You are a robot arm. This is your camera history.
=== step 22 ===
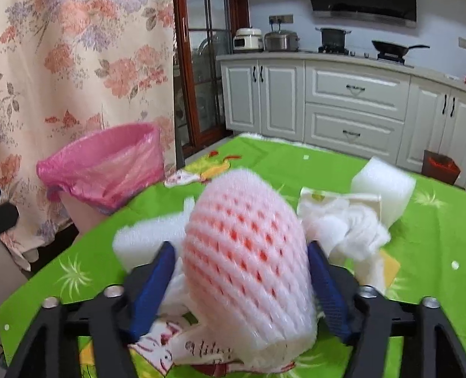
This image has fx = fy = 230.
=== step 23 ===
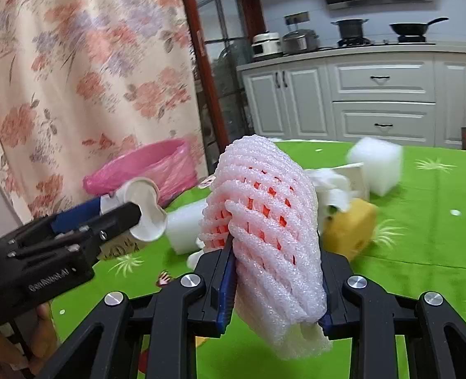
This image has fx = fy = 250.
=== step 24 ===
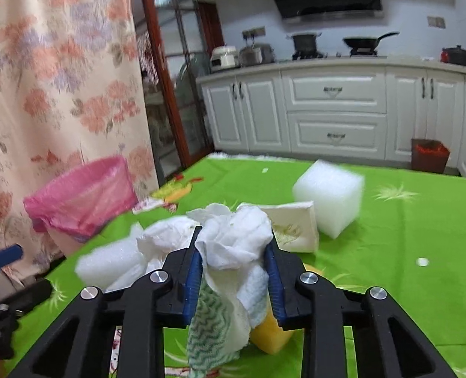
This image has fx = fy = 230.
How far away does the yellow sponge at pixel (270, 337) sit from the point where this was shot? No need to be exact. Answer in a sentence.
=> From the viewpoint of this photo, the yellow sponge at pixel (270, 337) is 130mm away.
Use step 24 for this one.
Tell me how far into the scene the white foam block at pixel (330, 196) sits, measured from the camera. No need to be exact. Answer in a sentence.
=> Looking through the camera, the white foam block at pixel (330, 196) is about 217mm away.
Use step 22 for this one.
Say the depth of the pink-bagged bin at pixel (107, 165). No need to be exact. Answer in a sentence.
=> The camera is separated from the pink-bagged bin at pixel (107, 165) by 292mm.
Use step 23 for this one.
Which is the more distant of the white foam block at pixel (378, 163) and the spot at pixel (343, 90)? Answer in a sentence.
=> Comparing how far the white foam block at pixel (378, 163) and the spot at pixel (343, 90) are from the camera, the farther is the spot at pixel (343, 90).
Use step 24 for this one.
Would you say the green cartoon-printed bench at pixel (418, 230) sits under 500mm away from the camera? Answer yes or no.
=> Yes
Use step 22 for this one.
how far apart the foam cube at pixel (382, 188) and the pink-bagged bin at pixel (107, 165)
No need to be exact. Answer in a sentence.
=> Measured in 3D, the distance from the foam cube at pixel (382, 188) to the pink-bagged bin at pixel (107, 165) is 347mm.
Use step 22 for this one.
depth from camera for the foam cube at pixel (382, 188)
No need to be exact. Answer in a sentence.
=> The foam cube at pixel (382, 188) lies at roughly 212mm from the camera.
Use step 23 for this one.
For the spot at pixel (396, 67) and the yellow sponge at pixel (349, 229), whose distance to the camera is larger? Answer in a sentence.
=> Comparing the yellow sponge at pixel (349, 229) and the spot at pixel (396, 67), the more distant object is the spot at pixel (396, 67).
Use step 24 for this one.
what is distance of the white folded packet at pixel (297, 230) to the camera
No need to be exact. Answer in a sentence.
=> The distance from the camera to the white folded packet at pixel (297, 230) is 215mm.
